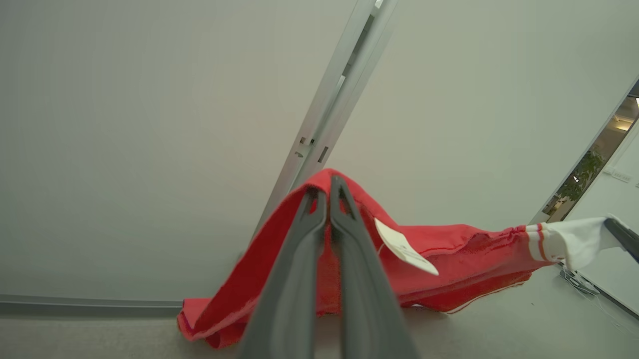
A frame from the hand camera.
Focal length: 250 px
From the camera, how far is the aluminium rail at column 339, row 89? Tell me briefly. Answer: Estimated at 16.8 inches.
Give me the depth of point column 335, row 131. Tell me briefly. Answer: Somewhere near 18.0 inches.
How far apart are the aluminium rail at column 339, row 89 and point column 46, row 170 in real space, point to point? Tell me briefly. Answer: Best guess: 17.9 inches.
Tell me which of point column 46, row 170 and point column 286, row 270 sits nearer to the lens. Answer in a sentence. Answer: It looks like point column 286, row 270 is nearer.
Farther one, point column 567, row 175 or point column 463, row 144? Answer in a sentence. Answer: Point column 567, row 175 is the more distant one.
